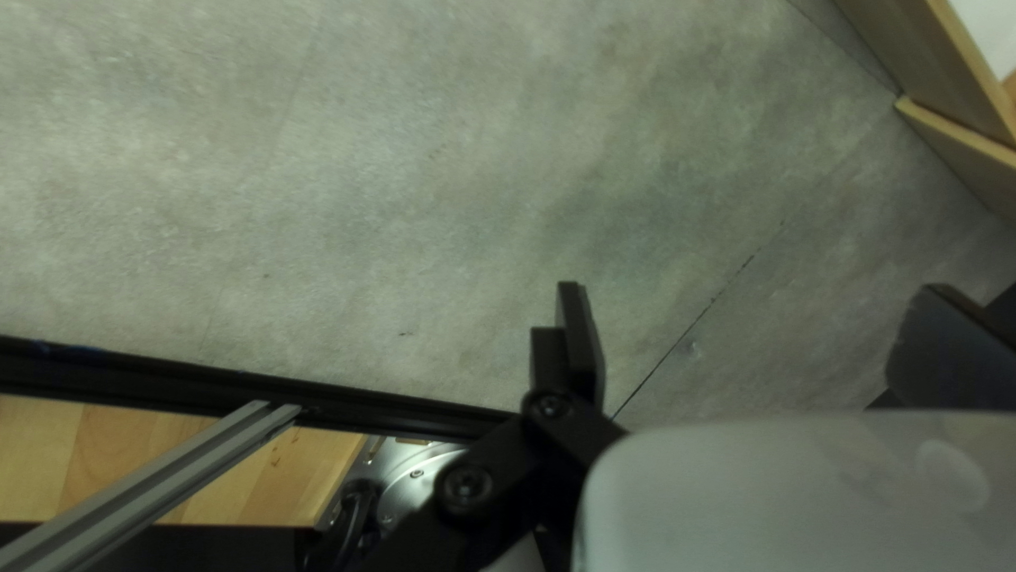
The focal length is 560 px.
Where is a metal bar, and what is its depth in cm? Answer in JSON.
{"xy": [75, 539], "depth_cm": 22.7}
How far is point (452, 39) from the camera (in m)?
0.244
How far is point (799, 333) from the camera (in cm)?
46.6
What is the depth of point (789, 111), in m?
0.319
